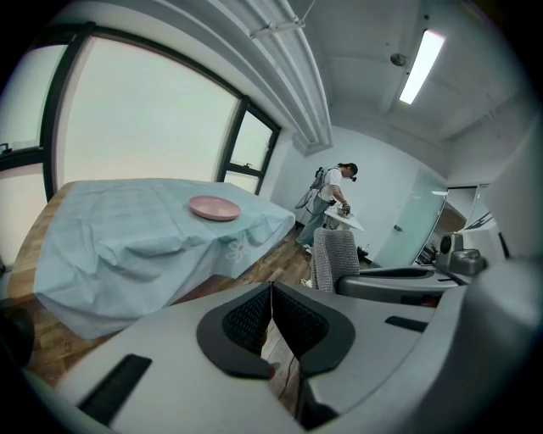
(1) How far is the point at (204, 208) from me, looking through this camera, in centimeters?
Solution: 55.5 cm
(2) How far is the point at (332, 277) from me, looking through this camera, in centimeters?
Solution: 11.1 cm
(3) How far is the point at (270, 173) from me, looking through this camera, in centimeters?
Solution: 217.8 cm
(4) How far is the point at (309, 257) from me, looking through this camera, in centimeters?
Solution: 195.7 cm
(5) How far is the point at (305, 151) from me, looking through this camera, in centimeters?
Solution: 262.6 cm
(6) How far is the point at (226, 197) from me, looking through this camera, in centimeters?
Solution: 85.2 cm
